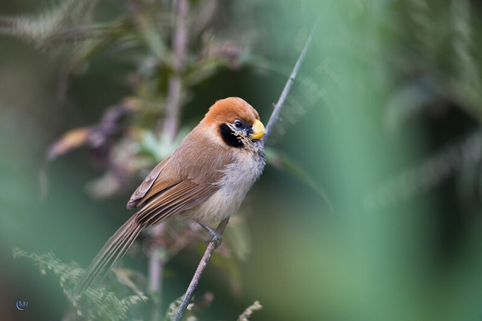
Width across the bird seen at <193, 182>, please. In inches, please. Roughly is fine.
2 in
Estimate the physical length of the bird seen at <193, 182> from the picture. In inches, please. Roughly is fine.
6 in
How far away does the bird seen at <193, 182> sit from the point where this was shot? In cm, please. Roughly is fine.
48 cm
